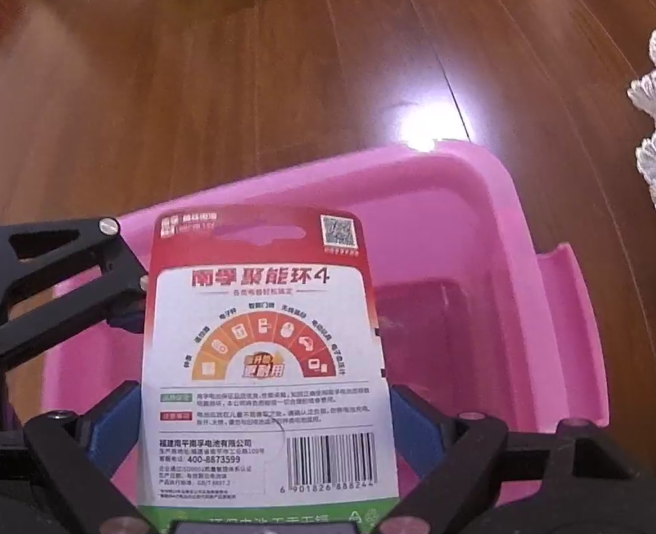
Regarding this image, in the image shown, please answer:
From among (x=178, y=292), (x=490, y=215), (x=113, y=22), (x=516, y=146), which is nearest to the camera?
(x=178, y=292)

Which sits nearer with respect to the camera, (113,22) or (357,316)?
(357,316)

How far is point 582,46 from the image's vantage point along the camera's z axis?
0.61m

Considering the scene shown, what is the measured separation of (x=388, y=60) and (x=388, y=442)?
27.24 inches

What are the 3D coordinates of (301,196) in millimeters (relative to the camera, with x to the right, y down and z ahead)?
(-12, -33, 223)

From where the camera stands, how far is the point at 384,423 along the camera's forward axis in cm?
12.8

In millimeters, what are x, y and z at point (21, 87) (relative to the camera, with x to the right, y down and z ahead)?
(-889, -546, 1131)

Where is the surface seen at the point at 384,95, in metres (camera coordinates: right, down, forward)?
(0.087, -0.252, 0.673)

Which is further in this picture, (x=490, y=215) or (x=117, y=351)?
(x=117, y=351)

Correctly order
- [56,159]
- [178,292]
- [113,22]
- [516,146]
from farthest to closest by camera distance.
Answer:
[113,22], [56,159], [516,146], [178,292]

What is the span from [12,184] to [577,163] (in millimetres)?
1107

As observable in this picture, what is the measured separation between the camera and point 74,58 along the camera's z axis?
1.07m

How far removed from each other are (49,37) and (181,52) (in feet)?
2.39

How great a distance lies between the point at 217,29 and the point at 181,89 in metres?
0.17

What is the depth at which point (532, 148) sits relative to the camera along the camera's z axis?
571mm

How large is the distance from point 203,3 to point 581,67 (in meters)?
0.81

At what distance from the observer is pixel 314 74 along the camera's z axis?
2.413 ft

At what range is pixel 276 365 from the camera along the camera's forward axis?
13.0 centimetres

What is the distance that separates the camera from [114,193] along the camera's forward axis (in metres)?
0.77

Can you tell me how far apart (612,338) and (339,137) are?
444mm

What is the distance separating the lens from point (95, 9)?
1.18m

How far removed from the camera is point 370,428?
0.13 m

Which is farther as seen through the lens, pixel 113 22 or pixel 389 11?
pixel 113 22
